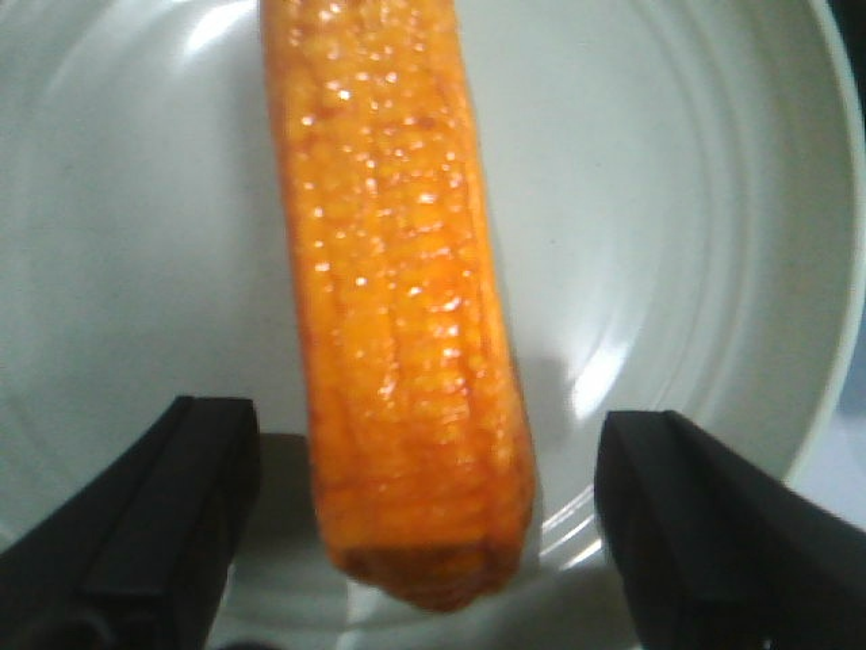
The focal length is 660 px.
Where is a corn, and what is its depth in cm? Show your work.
Location: (422, 447)
Edges: (298, 312), (496, 289)
Size in pixels = √((496 − 298)² + (312 − 289)²) = 199 px
Real size ≈ 3.3 cm
Distance = focal length × real size / size in pixels = 660 × 3.3 / 199 = 10.9 cm
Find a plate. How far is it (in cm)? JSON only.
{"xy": [671, 142], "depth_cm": 15.2}
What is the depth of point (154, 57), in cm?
14.1
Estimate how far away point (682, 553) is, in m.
0.08
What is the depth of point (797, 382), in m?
0.14
